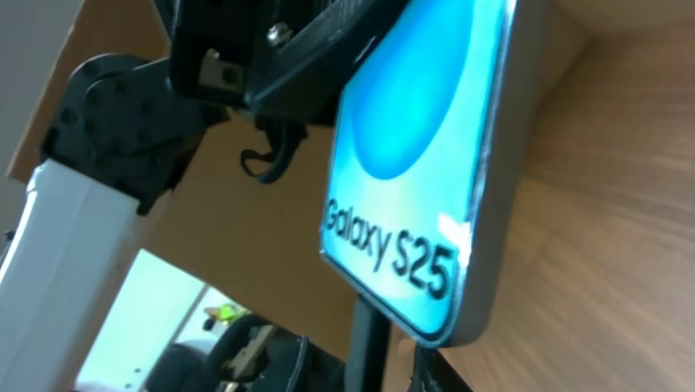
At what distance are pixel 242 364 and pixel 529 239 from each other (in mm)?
1955

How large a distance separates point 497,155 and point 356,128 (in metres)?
0.049

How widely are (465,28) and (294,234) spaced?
0.746 metres

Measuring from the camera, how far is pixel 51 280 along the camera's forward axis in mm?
228

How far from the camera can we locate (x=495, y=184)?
0.199ft

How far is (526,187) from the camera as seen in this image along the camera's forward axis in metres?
0.685

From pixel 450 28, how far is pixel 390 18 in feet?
0.083

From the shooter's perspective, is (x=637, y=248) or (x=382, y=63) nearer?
(x=382, y=63)

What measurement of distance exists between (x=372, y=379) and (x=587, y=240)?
510 millimetres

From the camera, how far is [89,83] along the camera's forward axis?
204 mm

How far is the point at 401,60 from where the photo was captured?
86mm

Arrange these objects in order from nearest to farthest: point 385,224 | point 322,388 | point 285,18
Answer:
point 385,224
point 285,18
point 322,388

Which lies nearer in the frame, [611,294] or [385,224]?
[385,224]

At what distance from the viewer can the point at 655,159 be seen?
491 mm

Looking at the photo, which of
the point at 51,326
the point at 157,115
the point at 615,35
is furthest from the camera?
the point at 615,35

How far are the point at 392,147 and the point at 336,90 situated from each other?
4.1 cm

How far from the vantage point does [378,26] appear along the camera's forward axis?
9.4 centimetres

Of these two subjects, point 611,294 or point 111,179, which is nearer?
point 111,179

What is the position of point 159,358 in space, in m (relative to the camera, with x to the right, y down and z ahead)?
(-1.201, 1.035, 2.767)

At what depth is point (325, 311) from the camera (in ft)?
2.828

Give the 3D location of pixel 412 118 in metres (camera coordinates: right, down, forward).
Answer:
(0.012, -0.014, 0.078)

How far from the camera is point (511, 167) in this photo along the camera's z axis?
6.2cm

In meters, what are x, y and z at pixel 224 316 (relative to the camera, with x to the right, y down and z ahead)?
(-0.696, 0.685, 2.459)
